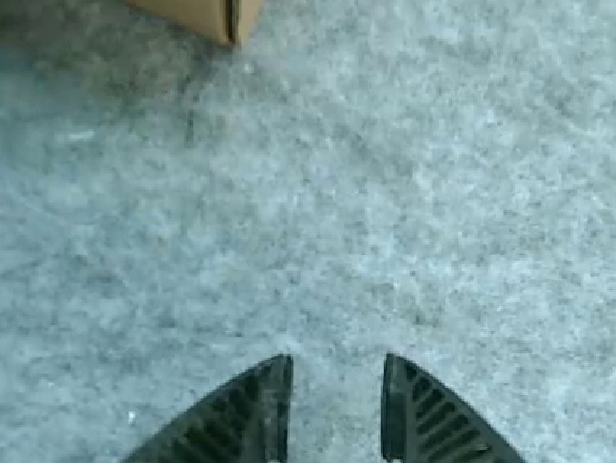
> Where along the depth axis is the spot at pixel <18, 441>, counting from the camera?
about 0.126 meters
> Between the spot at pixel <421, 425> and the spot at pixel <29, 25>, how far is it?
about 0.109 meters
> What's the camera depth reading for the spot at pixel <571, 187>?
about 0.142 meters
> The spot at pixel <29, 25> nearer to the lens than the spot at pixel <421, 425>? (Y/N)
N
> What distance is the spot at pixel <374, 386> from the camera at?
about 0.133 meters
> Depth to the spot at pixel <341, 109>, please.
about 0.141 meters
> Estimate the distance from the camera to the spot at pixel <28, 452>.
about 0.126 meters
